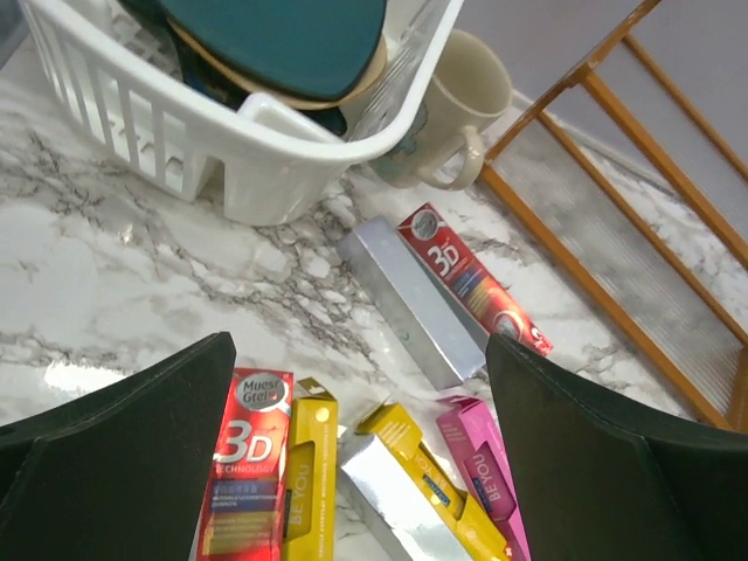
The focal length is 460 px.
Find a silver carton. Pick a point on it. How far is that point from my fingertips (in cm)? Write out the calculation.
Where the fingertips would meet: at (357, 343), depth: about 14.9 cm
Silver carton: at (399, 285), depth: about 40.7 cm
Forward = object depth - fingertip depth = 40.7 - 14.9 = 25.8 cm
Right of the fingertips: about 2.6 cm
Down from the fingertips: about -1.9 cm
Straight-line distance = sqrt(forward^2 + right^2 + down^2) = sqrt(25.8^2 + 2.6^2 + (-1.9)^2) = 26.0 cm
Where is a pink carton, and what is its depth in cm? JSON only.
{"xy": [469, 427], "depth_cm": 39.6}
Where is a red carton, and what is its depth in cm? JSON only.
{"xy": [435, 242], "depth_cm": 44.6}
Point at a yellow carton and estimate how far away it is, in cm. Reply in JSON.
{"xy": [312, 441], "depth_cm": 33.7}
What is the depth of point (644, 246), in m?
0.661
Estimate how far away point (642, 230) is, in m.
0.660
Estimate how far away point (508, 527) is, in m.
0.385
